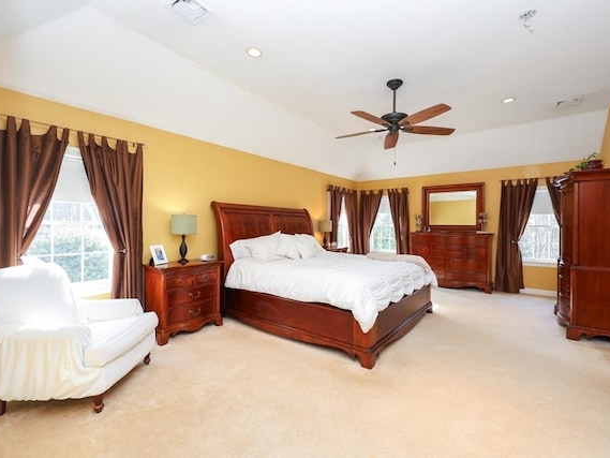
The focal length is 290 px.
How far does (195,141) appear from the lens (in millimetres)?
4212

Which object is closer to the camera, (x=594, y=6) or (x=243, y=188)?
(x=594, y=6)

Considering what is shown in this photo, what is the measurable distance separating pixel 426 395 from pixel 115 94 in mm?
4193

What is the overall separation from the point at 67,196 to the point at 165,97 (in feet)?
5.01

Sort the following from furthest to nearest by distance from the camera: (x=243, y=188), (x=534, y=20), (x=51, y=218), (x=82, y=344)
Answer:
(x=243, y=188), (x=51, y=218), (x=534, y=20), (x=82, y=344)

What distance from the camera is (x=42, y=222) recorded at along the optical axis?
116 inches

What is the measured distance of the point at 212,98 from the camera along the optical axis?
379 centimetres

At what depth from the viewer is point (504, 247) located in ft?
19.2

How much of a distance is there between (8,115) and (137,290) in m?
2.03

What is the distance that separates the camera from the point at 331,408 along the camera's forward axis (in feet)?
7.16

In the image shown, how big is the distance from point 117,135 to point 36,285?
1864 millimetres

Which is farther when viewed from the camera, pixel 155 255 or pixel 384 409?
pixel 155 255

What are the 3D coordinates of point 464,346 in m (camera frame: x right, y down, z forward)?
(1.80, 1.32, 3.25)

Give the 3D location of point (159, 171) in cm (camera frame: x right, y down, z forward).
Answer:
(-187, -75, 382)

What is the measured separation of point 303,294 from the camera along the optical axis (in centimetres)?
323

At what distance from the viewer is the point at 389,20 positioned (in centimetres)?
252

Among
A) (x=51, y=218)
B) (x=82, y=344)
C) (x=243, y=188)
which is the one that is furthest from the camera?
(x=243, y=188)

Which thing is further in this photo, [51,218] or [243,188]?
[243,188]

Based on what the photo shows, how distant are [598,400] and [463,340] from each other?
1276mm

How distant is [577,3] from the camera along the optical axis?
2.30 m

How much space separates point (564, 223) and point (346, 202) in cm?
429

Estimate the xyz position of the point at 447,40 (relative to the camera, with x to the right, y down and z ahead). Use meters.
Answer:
(1.36, -1.80, 2.75)

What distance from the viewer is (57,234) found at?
313 cm
